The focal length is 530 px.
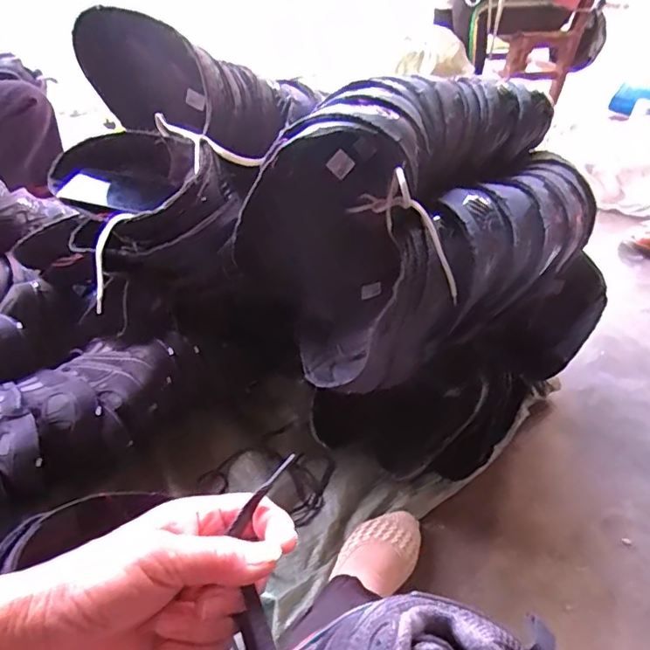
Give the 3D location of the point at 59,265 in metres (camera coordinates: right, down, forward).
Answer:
(-0.396, -0.089, 0.792)

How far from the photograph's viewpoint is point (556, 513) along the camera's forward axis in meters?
0.808

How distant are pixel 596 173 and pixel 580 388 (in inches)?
29.77

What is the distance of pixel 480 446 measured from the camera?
78.0 centimetres

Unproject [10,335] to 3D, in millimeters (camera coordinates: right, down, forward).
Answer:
(-477, 17, 803)

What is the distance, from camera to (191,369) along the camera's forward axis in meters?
0.773

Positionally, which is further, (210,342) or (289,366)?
(289,366)

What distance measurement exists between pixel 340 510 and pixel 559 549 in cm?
32.1

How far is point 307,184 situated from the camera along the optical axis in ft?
2.103

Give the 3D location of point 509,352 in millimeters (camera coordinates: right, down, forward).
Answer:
(262, 39, 752)

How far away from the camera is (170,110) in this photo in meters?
0.743

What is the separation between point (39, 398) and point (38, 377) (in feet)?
0.171

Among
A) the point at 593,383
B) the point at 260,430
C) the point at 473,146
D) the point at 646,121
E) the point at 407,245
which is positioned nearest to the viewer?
the point at 407,245

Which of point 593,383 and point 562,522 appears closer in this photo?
point 562,522

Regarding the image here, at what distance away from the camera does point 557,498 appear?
82.8 centimetres

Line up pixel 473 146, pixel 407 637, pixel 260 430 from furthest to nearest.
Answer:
pixel 260 430 > pixel 473 146 > pixel 407 637

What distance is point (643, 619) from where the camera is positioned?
69.4 centimetres

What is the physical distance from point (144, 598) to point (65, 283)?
2.330 ft

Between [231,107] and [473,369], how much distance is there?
495 millimetres

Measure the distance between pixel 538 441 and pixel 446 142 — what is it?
21.24 inches

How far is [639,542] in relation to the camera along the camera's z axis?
0.769 meters

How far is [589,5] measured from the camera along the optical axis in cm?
194.2
